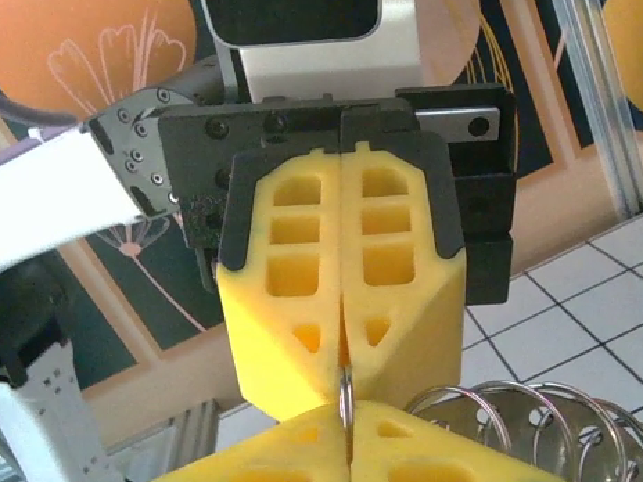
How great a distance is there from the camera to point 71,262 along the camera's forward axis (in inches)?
31.05

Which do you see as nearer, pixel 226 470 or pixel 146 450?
pixel 226 470

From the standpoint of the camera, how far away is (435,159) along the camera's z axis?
12.8cm

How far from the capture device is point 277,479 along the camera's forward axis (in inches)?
2.82

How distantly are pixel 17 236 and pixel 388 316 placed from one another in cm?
29.0

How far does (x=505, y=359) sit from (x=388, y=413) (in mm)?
613

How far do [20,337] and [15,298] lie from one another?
29 mm

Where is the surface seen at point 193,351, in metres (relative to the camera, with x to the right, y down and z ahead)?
(-0.197, 0.170, 0.854)

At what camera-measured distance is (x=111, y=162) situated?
26.3 centimetres

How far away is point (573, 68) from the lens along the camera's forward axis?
0.754 meters

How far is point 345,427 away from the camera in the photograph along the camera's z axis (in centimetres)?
8.0

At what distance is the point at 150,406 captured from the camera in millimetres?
879

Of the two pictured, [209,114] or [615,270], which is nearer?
[209,114]

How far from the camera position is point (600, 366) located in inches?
22.49

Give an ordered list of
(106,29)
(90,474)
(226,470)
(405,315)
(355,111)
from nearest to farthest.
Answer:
1. (226,470)
2. (405,315)
3. (355,111)
4. (90,474)
5. (106,29)

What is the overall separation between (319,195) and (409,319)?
0.041 metres

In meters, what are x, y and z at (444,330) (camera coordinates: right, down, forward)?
(0.024, 0.018, 0.108)
